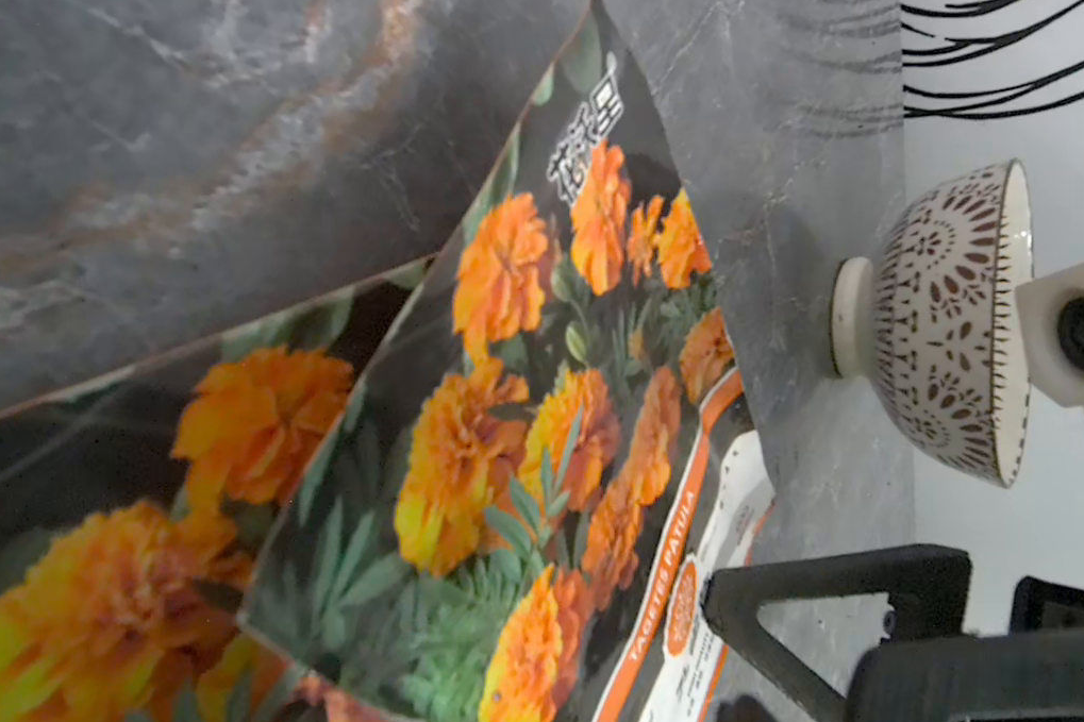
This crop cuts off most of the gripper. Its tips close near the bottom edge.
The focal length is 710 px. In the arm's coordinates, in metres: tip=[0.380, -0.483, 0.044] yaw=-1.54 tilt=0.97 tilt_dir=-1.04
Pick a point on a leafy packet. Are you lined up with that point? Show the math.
Leafy packet: pixel (535, 486)
Going straight down, the gripper lands at: (439, 675)
Offset right in the image: about 0.022 m
Offset up in the image: about 0.021 m
Image right, in the arm's axes = (cos(yaw), sin(yaw)) = (cos(-1.54), sin(-1.54)) = (0.031, -1.000)
Image up, in the arm's axes = (-sin(yaw), cos(yaw)) = (1.000, 0.031)
Move = offset right * image right + offset up * image up = 0.022 * (0.031, -1.000) + 0.021 * (1.000, 0.031) = (0.022, -0.021) m
Target = tip + move = (0.380, -0.483) + (0.022, -0.021) = (0.402, -0.504) m
Distance to move = sqrt(0.022^2 + (-0.021)^2) = 0.030 m
Lined up (within 0.02 m)? 0.030 >= 0.02, so no
